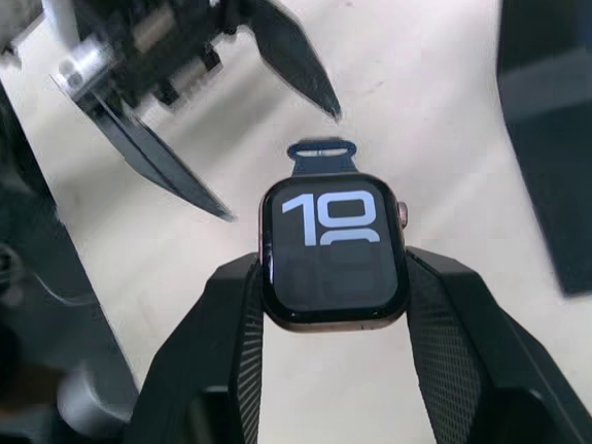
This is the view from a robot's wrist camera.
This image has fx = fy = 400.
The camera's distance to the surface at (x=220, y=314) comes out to 7.1 centimeters.
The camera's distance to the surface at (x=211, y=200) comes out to 15.6 centimeters.
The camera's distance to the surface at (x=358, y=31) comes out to 27.6 centimeters.
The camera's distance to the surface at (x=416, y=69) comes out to 24.4 centimeters.
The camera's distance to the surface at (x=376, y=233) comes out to 9.7 centimeters.
